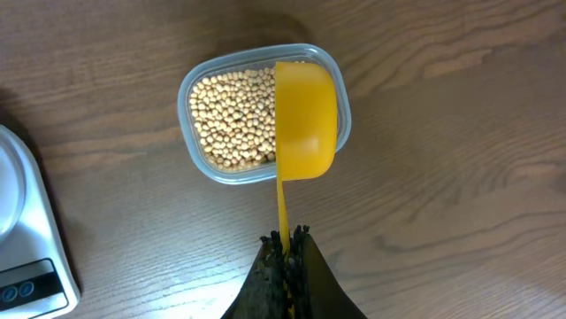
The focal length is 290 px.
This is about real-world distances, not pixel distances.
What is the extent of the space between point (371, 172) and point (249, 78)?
198mm

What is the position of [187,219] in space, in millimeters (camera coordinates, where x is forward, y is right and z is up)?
(325, -106, -69)

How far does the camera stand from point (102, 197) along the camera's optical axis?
1.005 ft

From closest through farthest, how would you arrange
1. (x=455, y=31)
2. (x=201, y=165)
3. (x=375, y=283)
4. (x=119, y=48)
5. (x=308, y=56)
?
1. (x=201, y=165)
2. (x=308, y=56)
3. (x=119, y=48)
4. (x=375, y=283)
5. (x=455, y=31)

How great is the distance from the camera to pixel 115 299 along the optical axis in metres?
0.31

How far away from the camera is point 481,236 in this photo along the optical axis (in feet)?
1.34

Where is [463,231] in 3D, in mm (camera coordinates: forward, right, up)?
(402, 259, -104)

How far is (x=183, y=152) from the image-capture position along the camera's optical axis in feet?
1.06

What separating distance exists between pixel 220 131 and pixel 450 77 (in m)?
0.33

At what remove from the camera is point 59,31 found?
0.30 metres

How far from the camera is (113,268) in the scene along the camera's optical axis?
30.9 cm

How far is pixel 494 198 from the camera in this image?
413 millimetres

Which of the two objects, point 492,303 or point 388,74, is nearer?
point 388,74

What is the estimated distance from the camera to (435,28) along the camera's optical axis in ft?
1.29

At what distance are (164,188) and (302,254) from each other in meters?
0.28

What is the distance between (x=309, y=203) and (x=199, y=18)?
0.828ft

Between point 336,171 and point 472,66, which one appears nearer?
point 336,171
